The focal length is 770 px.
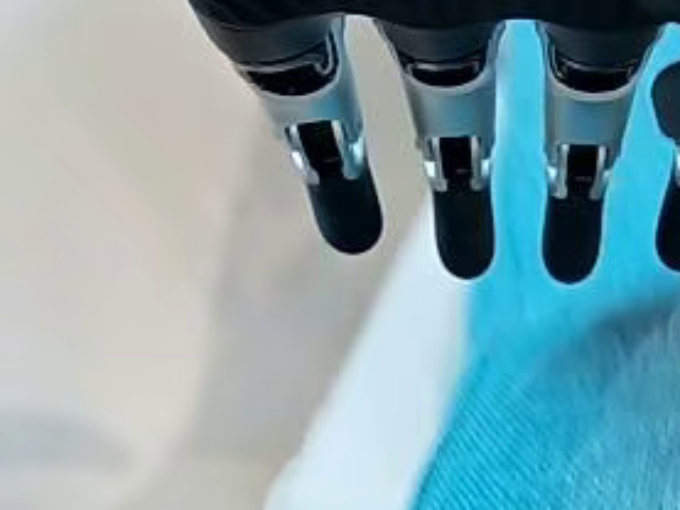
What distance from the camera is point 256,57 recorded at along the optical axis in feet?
0.439

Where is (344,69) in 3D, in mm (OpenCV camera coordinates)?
(2, -32, 151)

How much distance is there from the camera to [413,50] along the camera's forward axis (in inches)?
5.49

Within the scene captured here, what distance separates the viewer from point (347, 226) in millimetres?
173

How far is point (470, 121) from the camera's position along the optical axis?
163 mm

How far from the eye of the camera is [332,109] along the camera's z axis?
0.504 feet

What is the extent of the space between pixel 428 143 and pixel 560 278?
4.5 centimetres

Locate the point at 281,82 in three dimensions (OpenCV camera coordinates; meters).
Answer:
(-0.009, -0.028, 0.144)

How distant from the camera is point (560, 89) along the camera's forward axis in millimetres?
146

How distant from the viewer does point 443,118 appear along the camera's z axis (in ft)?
0.535

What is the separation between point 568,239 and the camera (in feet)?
0.554

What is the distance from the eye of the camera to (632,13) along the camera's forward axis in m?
0.099

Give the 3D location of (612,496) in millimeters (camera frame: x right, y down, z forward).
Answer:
(60, 53, 160)
